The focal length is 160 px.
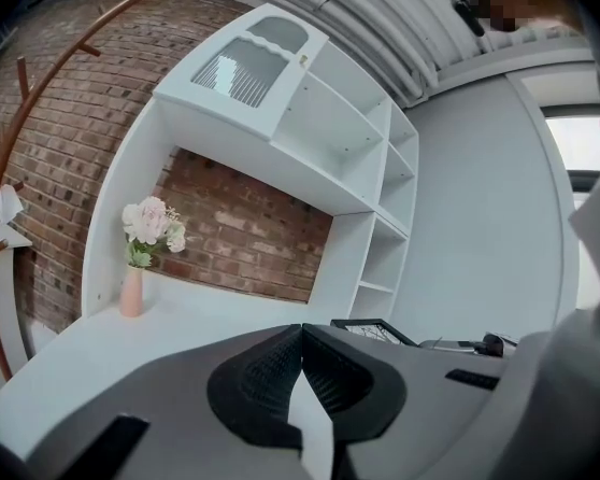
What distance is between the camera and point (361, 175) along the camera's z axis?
0.609 m

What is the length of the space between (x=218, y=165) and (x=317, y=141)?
435 millimetres

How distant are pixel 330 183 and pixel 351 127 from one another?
1.067 feet

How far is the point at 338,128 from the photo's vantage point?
58.2 cm

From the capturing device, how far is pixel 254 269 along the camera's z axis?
2.115ft

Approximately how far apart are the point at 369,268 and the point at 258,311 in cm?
55.5

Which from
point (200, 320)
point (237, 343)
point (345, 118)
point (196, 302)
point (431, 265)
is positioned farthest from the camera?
point (431, 265)

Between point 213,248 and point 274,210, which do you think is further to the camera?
point 274,210

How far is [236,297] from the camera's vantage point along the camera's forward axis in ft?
1.759

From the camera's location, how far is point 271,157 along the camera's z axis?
0.400m

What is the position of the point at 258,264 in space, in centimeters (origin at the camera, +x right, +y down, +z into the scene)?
(-17.0, 10.0, 65.3)

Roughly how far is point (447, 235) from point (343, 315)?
807mm

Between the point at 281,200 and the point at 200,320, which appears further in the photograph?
the point at 281,200

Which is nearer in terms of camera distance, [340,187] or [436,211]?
[340,187]

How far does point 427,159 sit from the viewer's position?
3.119 ft

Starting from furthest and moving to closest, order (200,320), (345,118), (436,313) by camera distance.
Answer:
(436,313), (345,118), (200,320)

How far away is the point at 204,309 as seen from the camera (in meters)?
0.478

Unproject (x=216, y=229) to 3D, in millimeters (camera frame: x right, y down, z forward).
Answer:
(-311, -39, 568)

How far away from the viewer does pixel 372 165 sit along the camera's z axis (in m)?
0.572

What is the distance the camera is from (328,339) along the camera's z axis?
84mm

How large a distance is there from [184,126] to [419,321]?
1.311 meters

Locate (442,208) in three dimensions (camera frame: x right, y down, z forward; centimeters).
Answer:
(87.9, -19.9, 81.5)

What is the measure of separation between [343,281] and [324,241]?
0.294 meters
